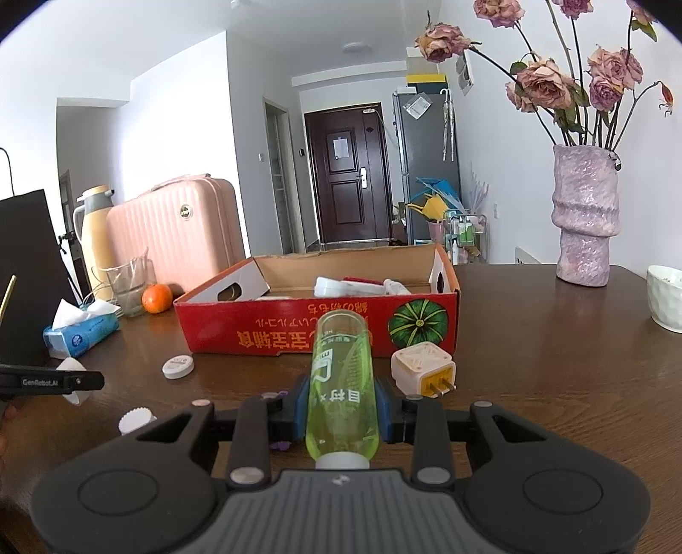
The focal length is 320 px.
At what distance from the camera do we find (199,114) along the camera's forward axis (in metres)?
2.385

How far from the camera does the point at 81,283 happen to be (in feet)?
7.867

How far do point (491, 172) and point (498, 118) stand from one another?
1.296ft

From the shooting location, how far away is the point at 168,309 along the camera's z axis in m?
0.563

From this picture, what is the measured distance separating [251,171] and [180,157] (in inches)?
29.52

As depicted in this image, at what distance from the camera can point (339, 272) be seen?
53.1 cm

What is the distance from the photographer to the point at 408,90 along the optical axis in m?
2.445

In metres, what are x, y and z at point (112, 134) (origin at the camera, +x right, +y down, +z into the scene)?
(-2.689, -2.029, 2.562)

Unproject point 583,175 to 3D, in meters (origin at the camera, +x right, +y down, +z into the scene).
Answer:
(0.383, -0.210, 0.362)

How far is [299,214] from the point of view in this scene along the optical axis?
402.3 centimetres

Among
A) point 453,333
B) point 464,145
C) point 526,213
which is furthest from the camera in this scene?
point 464,145

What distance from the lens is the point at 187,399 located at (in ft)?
0.942

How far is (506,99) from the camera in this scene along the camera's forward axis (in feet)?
3.647

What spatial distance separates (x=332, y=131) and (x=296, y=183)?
3.802 feet

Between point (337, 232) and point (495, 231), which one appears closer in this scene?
point (495, 231)

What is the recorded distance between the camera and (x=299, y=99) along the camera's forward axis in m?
4.074

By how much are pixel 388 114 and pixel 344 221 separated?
71.21 inches

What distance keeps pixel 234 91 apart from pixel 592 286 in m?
3.134

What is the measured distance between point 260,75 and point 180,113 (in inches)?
42.48

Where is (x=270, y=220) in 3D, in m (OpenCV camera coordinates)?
(-0.785, -0.960, 3.337)

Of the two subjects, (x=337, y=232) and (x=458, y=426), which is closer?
(x=458, y=426)

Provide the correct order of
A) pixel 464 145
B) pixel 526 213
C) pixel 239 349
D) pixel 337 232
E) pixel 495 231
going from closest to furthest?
pixel 239 349 → pixel 526 213 → pixel 495 231 → pixel 464 145 → pixel 337 232

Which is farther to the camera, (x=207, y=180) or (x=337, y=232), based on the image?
(x=337, y=232)
